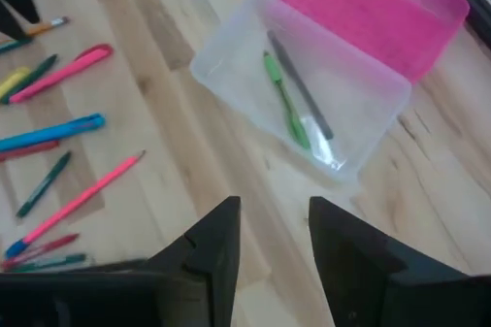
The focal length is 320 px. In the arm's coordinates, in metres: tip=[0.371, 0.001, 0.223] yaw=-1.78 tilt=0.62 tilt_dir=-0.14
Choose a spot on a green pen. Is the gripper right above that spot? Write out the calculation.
Green pen: at (283, 99)
Where the gripper would land: (265, 228)
Error right in the picture ~ 0.024 m
Error up in the picture ~ 0.147 m
Picture right, in the arm's axes = (cos(yaw), sin(yaw)) = (cos(-1.78), sin(-1.78)) = (-0.208, -0.978)
Picture up, in the arm's axes = (-sin(yaw), cos(yaw)) = (0.978, -0.208)
Move = error right * picture right + error up * picture up = 0.024 * (-0.208, -0.978) + 0.147 * (0.978, -0.208) = (0.139, -0.054) m
Goal = tip + move = (0.371, 0.001) + (0.139, -0.054) = (0.510, -0.053) m
Length of the move = sqrt(0.139**2 + (-0.054)**2) = 0.149 m
Lined up (within 0.02 m)? 0.149 >= 0.02, so no
